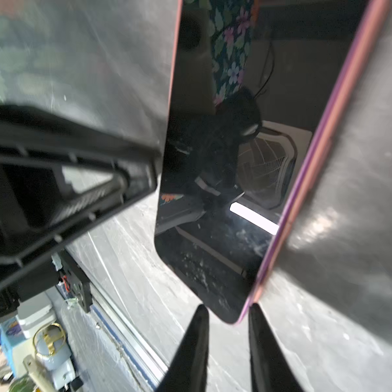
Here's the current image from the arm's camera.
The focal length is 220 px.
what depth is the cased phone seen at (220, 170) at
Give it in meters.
0.097m.

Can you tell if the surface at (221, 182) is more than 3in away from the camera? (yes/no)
Yes.

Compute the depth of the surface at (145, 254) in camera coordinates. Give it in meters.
0.205m.

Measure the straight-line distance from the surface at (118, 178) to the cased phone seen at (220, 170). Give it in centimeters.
4.9cm.

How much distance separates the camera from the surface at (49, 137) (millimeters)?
94mm.

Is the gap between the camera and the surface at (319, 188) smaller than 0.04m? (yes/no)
No.

